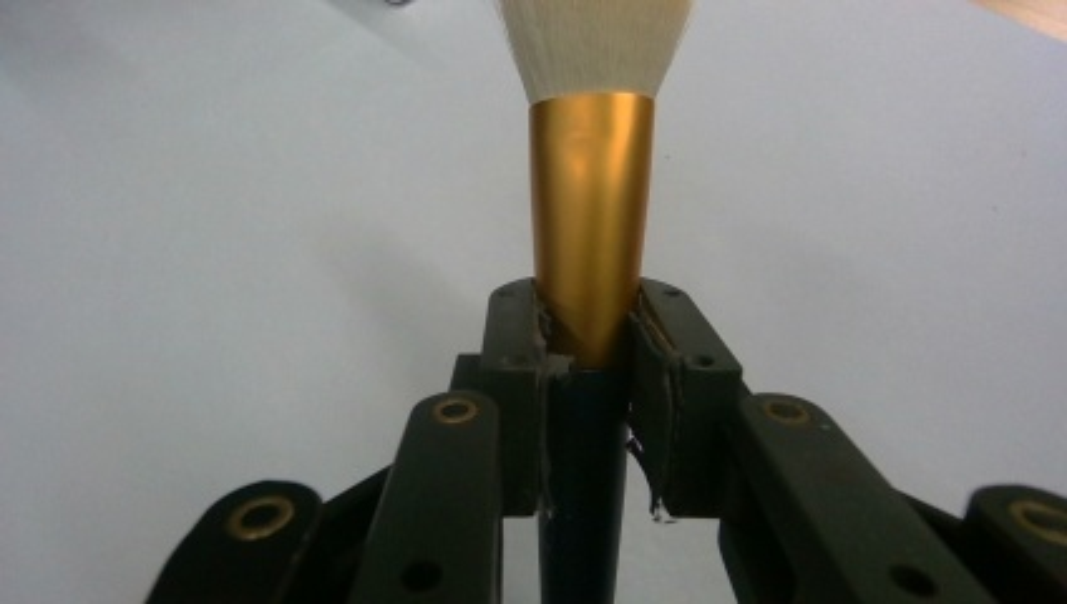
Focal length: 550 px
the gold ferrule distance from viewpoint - 3.1 inches
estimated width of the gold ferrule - 0.6 inches
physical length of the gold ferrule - 1.6 inches
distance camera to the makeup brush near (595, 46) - 3.0 inches
